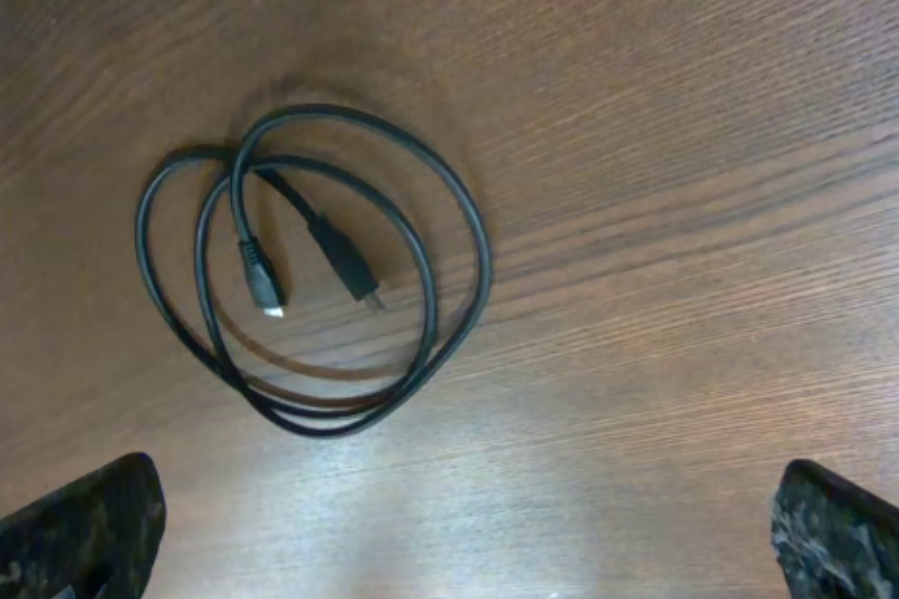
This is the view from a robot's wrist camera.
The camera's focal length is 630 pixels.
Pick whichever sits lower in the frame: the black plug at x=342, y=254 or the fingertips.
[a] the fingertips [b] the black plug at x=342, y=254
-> a
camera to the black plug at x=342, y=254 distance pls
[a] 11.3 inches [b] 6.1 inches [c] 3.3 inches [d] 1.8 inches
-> a
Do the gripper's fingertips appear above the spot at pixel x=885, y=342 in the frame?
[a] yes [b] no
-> b
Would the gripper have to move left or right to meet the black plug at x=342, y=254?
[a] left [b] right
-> a
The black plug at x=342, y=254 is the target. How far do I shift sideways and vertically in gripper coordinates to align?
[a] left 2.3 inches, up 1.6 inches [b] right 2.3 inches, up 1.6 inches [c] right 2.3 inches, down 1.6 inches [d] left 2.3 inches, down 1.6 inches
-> d
